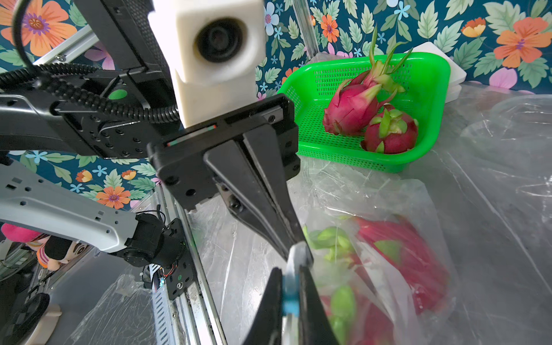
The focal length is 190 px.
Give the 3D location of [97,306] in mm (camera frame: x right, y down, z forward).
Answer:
(-502, 346, 516)

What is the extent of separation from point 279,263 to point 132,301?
0.403m

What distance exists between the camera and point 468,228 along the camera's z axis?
0.997 feet

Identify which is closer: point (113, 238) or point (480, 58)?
point (113, 238)

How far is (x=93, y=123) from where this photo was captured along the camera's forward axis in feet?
0.506

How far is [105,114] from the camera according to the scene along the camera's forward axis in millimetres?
144

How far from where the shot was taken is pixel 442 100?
325mm

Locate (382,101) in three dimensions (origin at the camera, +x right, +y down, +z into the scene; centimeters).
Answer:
(21.0, -13.3, 41.7)

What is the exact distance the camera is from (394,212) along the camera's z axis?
0.357 m

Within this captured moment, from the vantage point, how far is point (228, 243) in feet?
1.523

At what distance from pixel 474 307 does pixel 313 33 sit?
0.829 metres

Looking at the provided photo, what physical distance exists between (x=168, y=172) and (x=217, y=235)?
429 millimetres

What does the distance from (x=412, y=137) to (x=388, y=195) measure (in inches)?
4.49

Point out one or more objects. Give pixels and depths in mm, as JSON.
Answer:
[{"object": "round dragon fruit", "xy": [391, 134], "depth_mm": 314}, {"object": "long dragon fruit", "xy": [352, 110], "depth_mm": 407}]

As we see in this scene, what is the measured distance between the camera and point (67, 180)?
0.569m

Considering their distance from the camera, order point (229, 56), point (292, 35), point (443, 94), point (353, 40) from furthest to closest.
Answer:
1. point (292, 35)
2. point (353, 40)
3. point (443, 94)
4. point (229, 56)

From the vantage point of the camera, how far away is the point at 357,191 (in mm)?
408

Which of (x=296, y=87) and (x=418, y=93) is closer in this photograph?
(x=418, y=93)
